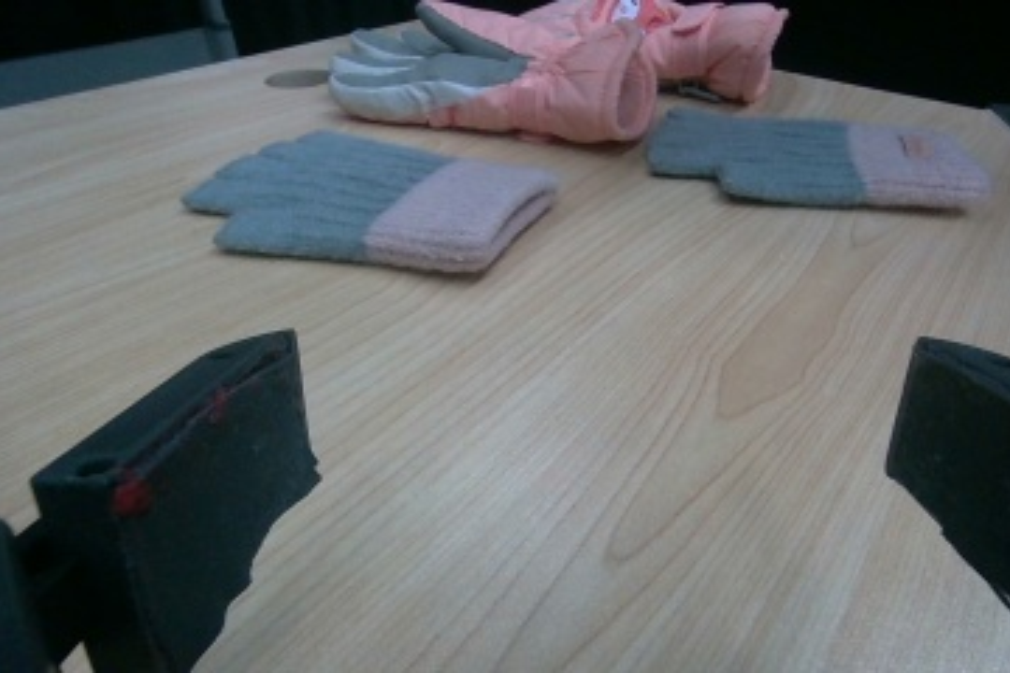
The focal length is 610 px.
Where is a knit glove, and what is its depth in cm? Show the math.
Location: (338, 197)
Endpoints: (204, 184), (537, 216)
Span in pixels = √((537 − 204)² + (216 − 184)²) = 335 px
Real span ≈ 15.6 cm
Depth = focal length × real span ÷ span in pixels = 610 × 15.6 ÷ 335 = 28.4 cm
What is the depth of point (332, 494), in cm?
15.5
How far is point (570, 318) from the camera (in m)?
0.21
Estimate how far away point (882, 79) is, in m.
0.49
